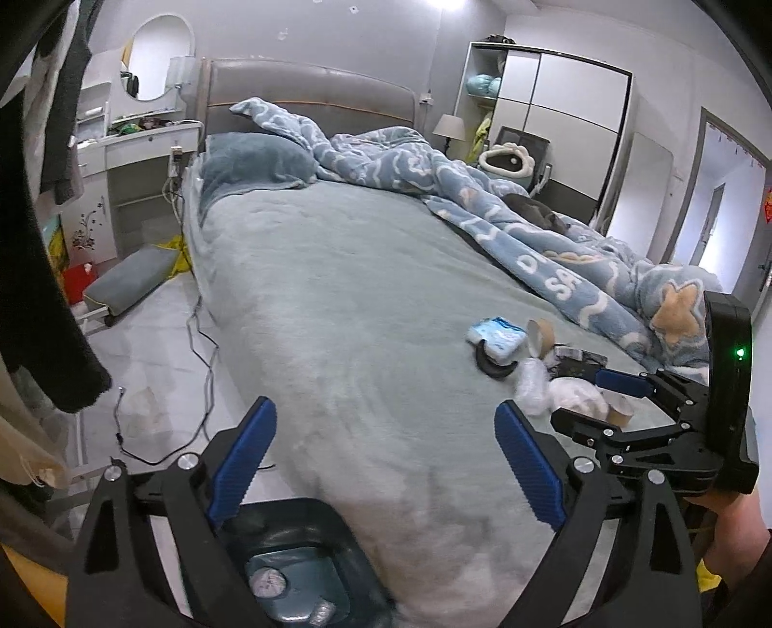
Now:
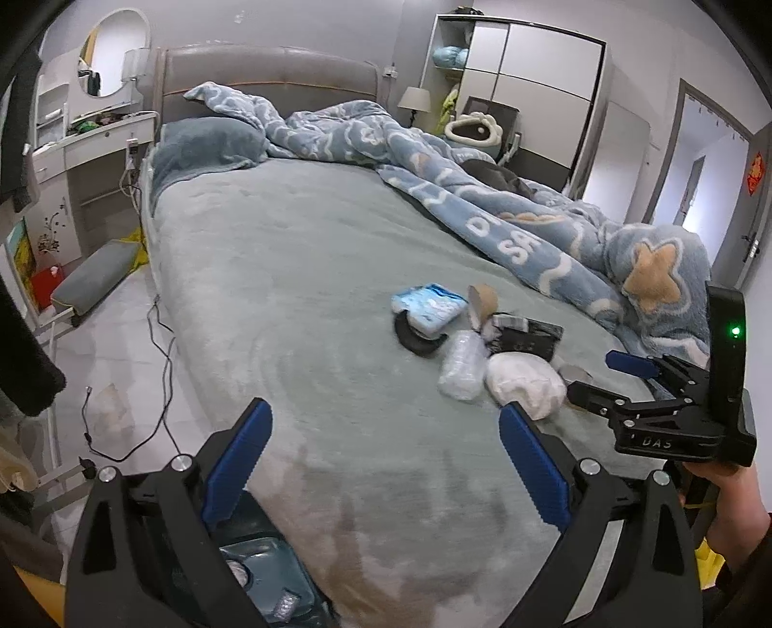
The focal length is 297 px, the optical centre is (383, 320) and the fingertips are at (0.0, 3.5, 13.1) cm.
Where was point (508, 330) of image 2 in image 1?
[567, 359]
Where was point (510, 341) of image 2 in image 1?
[566, 368]
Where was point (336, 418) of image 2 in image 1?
[433, 430]
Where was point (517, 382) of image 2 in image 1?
[574, 401]
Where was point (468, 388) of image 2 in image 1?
[537, 405]
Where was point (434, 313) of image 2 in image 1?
[503, 343]
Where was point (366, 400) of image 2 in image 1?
[458, 415]
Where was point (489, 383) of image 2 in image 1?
[552, 401]
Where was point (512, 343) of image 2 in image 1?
[567, 370]
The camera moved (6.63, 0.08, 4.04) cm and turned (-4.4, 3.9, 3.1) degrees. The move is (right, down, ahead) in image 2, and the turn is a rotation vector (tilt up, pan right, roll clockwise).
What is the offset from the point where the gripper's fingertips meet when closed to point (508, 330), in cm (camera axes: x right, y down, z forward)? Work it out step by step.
In image 1: (567, 359)
Lens distortion: too large to triangulate
Estimated depth: about 24.3 cm
Right of the camera: about 10.9 cm
Down from the camera: about 0.9 cm
Offset = (right, down, depth) - fingertips = (10.9, 0.9, 24.3) - (0.0, 3.5, 13.1) = (10.9, -2.6, 11.2) cm
Between the fingers? no
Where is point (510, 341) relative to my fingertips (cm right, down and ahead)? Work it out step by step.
In image 1: (566, 368)
Lens distortion: too large to triangulate
Estimated depth: about 25.0 cm
Right of the camera: about 11.4 cm
Down from the camera: about 1.9 cm
Offset = (right, down, depth) - fingertips = (11.4, 1.9, 25.0) - (0.0, 3.5, 13.1) = (11.4, -1.6, 11.9) cm
Between the fingers? no
